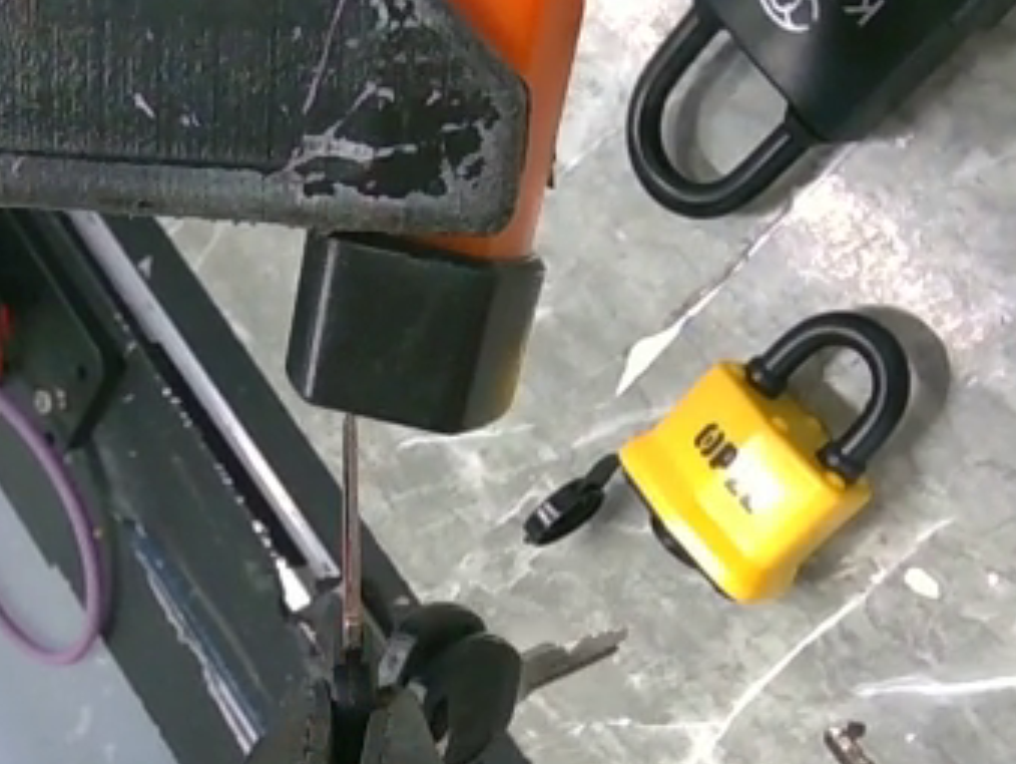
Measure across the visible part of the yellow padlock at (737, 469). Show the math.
Real size ≈ 4.5 cm
Endpoints: (683, 400), (807, 558)
Apparent size = √((807 − 683)² + (558 − 400)²) = 201 px
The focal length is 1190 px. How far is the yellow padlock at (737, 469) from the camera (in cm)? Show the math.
Depth = focal length × real size ÷ apparent size = 1190 × 4.5 ÷ 201 = 26.6 cm
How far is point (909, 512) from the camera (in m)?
0.268
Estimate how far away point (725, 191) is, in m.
0.265
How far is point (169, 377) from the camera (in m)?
0.442
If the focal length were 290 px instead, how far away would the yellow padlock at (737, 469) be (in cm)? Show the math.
Depth = focal length × real size ÷ apparent size = 290 × 4.5 ÷ 201 = 6.5 cm
